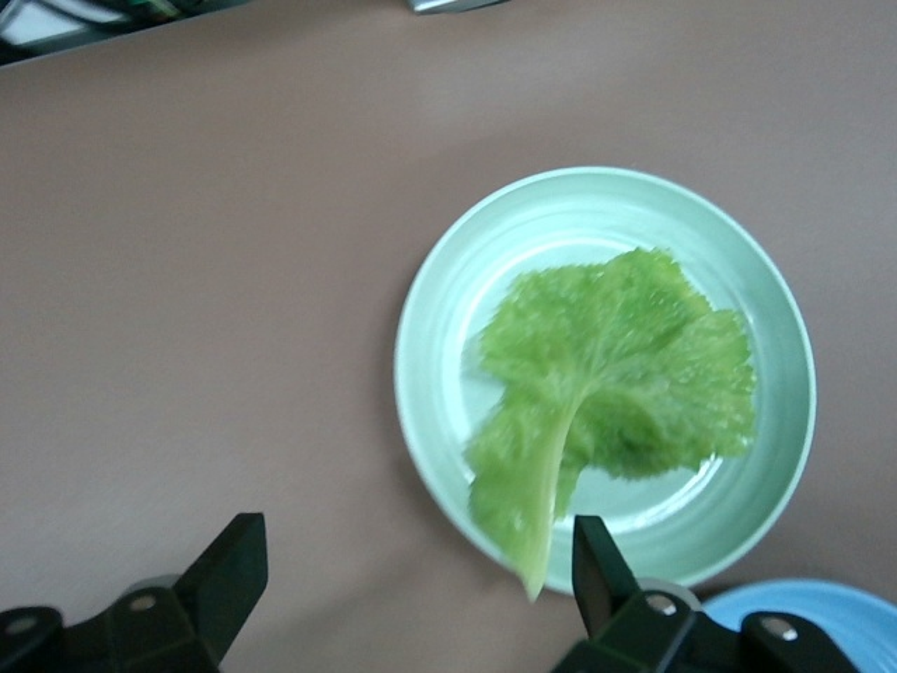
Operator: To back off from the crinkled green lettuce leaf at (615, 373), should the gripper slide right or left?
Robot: Left.
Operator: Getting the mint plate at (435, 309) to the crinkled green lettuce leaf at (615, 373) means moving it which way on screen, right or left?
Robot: Right.
